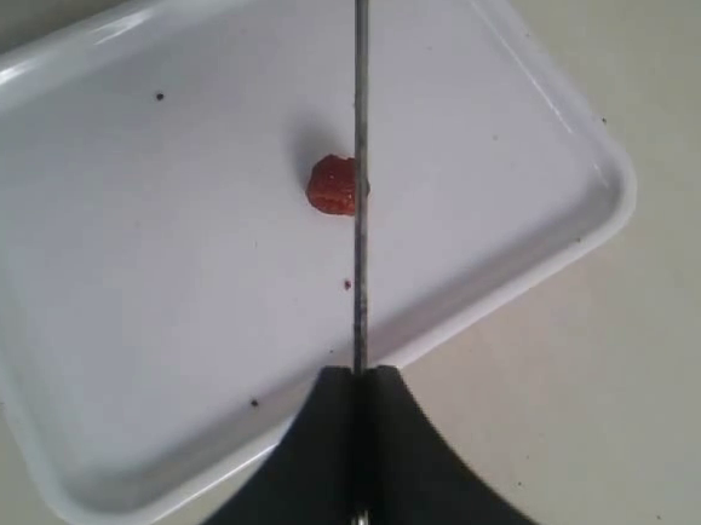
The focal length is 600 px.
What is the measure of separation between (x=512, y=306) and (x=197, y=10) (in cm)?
18.9

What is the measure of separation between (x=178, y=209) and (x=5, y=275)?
6.9cm

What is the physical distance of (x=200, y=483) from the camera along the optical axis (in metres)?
0.21

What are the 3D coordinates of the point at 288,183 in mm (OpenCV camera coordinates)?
(-26, -33, 249)

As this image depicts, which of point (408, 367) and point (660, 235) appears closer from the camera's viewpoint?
point (408, 367)

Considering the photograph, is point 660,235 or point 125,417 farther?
point 660,235

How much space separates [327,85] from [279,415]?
0.14 metres

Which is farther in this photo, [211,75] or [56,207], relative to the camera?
[211,75]

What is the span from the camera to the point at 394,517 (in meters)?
0.07

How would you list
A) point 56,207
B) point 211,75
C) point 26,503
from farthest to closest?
point 211,75 → point 56,207 → point 26,503

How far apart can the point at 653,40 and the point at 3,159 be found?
0.29m

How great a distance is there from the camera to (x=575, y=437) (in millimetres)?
231

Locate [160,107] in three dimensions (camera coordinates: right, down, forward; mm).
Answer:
(-81, -67, 255)

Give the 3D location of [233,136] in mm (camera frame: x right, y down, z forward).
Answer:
(-50, -54, 253)

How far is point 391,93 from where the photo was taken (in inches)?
10.39

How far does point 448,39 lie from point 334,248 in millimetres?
115

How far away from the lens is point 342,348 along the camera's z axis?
23.3 cm

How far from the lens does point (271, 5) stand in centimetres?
27.3

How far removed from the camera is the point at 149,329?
0.755 ft

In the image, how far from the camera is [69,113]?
251 mm

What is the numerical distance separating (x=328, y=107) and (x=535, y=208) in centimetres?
10.0

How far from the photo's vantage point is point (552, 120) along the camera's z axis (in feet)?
0.87

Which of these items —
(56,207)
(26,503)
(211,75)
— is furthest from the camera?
(211,75)
